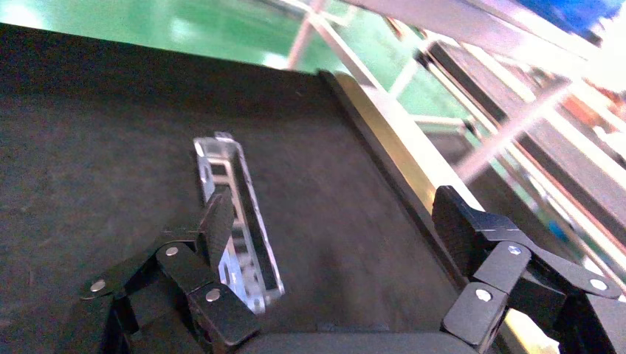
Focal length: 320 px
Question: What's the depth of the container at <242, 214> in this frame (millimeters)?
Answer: 240 millimeters.

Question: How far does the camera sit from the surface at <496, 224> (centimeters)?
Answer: 12.2 centimeters.

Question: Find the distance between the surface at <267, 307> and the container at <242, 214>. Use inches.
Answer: 2.8 inches.

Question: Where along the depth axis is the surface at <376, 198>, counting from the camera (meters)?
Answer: 0.330 meters.

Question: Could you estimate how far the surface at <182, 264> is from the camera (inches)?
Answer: 3.9 inches.

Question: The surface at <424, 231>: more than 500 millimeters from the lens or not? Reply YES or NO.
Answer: NO.

